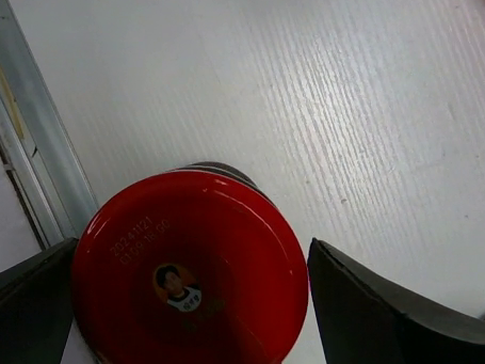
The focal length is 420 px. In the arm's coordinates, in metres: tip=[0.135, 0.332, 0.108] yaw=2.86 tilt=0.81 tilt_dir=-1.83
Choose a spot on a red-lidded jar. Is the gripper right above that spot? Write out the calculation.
Red-lidded jar: at (190, 296)
Spot straight below the gripper: (195, 248)
Gap right in the image ≈ 0.001 m
Gap up in the image ≈ -0.007 m
Image right, in the arm's axes = (cos(yaw), sin(yaw)) = (cos(2.86), sin(2.86)) = (-0.961, 0.278)
Image up, in the arm's axes = (-sin(yaw), cos(yaw)) = (-0.278, -0.961)
Move = gap right × image right + gap up × image up = 0.001 × (-0.961, 0.278) + (-0.007) × (-0.278, -0.961) = (0.001, 0.007) m
Target = tip + move = (0.135, 0.332) + (0.001, 0.007) = (0.136, 0.339) m
Distance to move = √(0.001² + 0.007²) = 0.007 m
Lined up (within 0.02 m)? 0.007 < 0.02, so yes
